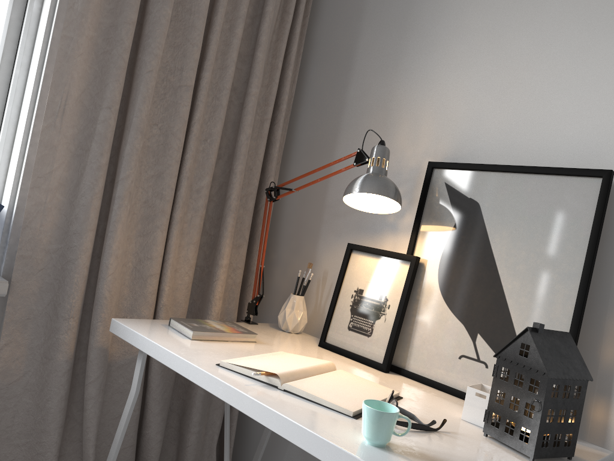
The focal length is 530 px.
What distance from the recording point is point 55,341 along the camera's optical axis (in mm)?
1520

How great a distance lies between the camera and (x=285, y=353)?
140 cm

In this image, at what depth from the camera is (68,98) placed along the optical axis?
4.89 feet

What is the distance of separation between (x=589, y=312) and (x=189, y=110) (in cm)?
128

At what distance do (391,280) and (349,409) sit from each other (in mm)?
567

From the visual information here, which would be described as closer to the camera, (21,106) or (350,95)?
(21,106)

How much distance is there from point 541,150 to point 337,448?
3.13 feet

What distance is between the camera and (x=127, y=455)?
1.68 metres

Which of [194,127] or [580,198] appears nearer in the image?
[580,198]

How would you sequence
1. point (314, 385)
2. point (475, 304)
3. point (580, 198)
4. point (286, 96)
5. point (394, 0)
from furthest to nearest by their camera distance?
point (286, 96)
point (394, 0)
point (475, 304)
point (580, 198)
point (314, 385)

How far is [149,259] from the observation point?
5.51 feet

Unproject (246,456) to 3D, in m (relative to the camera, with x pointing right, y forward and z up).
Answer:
(-0.23, 1.99, -0.85)

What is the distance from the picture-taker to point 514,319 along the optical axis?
1303 mm

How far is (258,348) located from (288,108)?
0.97 meters

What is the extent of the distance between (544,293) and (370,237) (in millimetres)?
606

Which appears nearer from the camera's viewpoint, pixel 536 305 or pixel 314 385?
pixel 314 385

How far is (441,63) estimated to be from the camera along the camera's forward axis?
1650 mm

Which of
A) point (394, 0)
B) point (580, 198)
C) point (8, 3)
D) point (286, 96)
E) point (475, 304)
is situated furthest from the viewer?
point (286, 96)

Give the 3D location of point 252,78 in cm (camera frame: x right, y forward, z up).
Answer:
(-19, 186, 52)

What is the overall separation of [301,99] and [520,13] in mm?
861

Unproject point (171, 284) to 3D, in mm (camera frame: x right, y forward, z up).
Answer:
(-442, 1731, -183)

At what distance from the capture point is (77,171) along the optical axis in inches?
60.5

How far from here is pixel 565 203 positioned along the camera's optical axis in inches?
50.5
